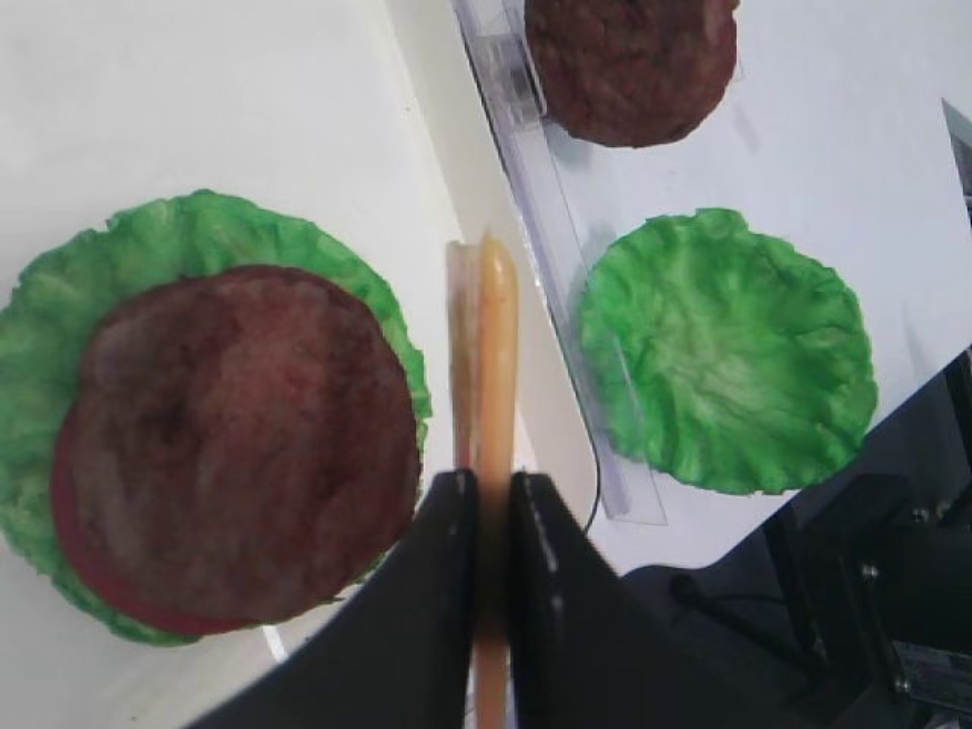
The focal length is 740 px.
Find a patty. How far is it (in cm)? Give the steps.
Pixel: (240, 448)
Edges: (231, 270), (247, 622)
Apparent span = √((247 − 231)² + (622 − 270)²) = 352 px
Actual span ≈ 8.7 cm
Depth = focal length × actual span / apparent span = 740 × 8.7 / 352 = 18.3 cm
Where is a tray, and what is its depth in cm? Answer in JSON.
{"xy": [331, 113], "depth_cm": 25.3}
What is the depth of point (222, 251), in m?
0.206
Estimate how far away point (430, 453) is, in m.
0.265
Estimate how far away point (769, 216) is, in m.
0.413
